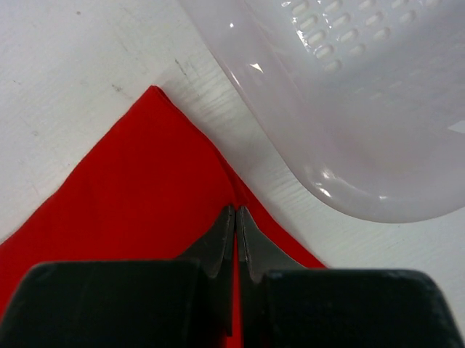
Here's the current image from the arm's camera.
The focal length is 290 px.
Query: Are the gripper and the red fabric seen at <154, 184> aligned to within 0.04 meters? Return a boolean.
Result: false
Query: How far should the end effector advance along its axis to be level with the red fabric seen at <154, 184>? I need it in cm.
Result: approximately 3.4 centimeters
